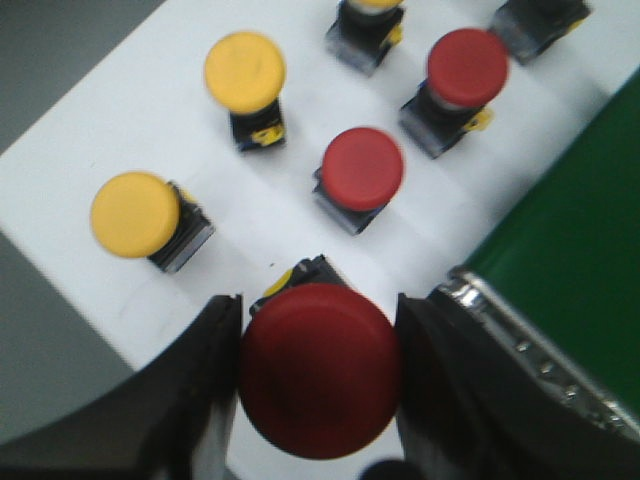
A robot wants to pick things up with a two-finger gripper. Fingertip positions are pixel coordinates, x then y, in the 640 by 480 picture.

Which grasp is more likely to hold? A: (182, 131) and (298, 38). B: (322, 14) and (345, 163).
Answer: A

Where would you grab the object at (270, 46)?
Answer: [[196, 113], [308, 80]]

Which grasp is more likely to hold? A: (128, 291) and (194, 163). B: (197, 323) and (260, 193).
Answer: A

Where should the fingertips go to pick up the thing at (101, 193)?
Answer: [[125, 280], [184, 168]]

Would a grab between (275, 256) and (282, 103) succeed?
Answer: No

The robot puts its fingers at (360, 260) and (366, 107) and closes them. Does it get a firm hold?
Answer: Yes

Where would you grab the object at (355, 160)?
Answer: [[302, 161], [413, 202]]

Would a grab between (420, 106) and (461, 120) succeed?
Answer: No

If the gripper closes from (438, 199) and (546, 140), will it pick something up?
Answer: No

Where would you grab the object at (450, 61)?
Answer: [[400, 62], [500, 125]]

